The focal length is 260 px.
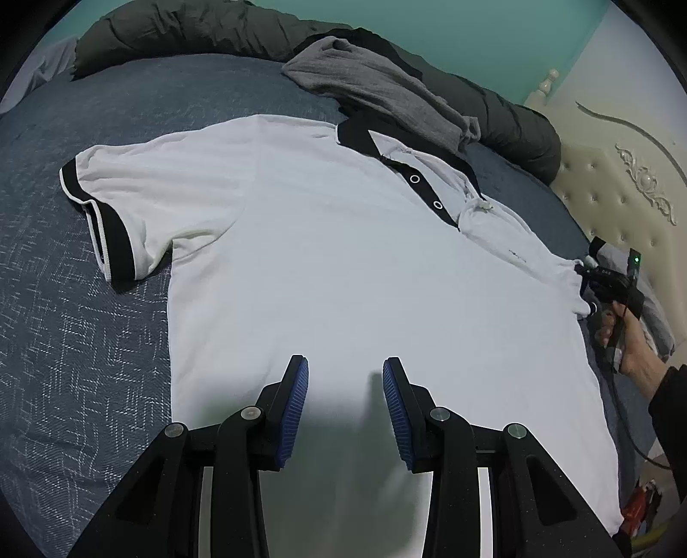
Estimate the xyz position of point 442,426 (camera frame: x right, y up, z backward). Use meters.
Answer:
(0.030, -0.040, -0.070)

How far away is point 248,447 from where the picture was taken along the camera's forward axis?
63 mm

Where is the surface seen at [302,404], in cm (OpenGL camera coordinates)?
(-1.7, -4.6, -10.2)

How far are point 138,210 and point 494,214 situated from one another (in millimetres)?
449

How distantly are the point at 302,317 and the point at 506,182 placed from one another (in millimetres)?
705

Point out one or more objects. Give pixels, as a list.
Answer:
- blue bedspread (65, 344)

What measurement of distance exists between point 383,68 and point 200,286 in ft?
1.861

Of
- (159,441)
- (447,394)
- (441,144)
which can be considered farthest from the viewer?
(441,144)

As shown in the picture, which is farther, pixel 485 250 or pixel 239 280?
pixel 485 250

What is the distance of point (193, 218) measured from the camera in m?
0.144

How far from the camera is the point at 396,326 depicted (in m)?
0.169

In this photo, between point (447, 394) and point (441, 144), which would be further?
point (441, 144)

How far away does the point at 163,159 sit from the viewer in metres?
0.158

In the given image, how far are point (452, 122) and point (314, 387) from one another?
23.20 inches

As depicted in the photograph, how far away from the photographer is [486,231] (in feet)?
0.985

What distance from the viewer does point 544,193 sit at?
72.1cm

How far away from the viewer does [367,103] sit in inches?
15.92

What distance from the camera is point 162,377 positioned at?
10.4 cm
